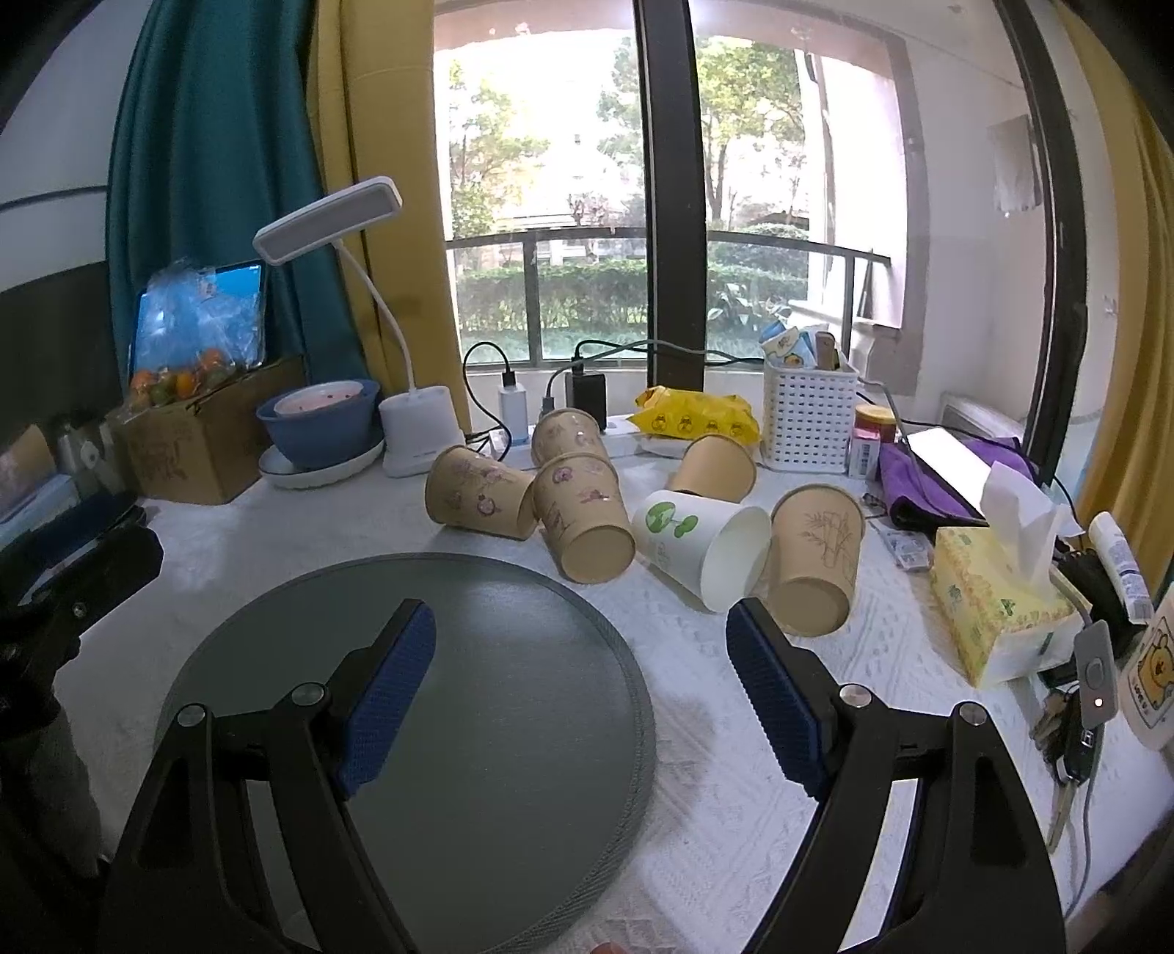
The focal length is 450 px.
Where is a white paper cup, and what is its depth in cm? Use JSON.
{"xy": [711, 544], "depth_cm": 25.1}
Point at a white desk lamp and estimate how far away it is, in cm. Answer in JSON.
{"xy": [422, 425], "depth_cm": 51.0}
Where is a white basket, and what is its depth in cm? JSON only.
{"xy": [808, 409], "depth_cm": 41.8}
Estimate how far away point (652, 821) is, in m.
0.155
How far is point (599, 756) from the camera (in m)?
0.188
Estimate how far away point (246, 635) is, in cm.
24.6
